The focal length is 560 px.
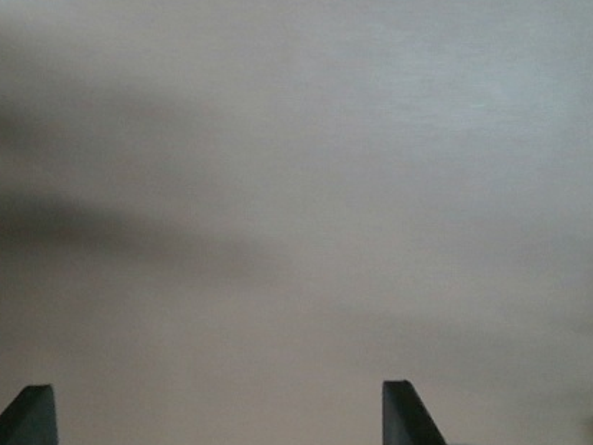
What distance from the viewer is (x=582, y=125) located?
1.141 ft

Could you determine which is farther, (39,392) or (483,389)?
(483,389)

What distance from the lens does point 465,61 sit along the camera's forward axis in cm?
33.1

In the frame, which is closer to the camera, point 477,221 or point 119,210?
point 119,210

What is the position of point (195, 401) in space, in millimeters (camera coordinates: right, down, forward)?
(-67, 118, 370)

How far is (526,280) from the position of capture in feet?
1.215

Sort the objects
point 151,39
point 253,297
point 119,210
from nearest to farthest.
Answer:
point 151,39 < point 119,210 < point 253,297

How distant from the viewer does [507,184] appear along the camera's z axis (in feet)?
1.158

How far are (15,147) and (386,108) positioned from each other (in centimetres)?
22.2

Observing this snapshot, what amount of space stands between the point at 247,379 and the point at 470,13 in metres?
0.266

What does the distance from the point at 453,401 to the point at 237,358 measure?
0.486 ft

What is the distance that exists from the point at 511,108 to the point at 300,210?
0.142 m

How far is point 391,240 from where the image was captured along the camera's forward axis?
35.5 centimetres

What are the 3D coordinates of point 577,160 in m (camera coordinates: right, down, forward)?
(0.174, -0.039, 0.353)

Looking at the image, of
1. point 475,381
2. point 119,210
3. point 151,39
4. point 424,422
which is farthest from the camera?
point 475,381

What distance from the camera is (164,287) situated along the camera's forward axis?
1.142ft

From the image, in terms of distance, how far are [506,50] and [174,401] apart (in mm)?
303

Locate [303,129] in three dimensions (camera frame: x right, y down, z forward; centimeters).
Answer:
(0.4, -5.6, 33.2)

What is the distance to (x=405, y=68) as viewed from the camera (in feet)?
1.079

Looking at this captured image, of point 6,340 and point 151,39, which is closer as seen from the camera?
point 151,39

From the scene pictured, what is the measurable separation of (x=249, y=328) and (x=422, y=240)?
12.4 centimetres

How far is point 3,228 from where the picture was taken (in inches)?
12.83

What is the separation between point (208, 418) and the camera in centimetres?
37.4
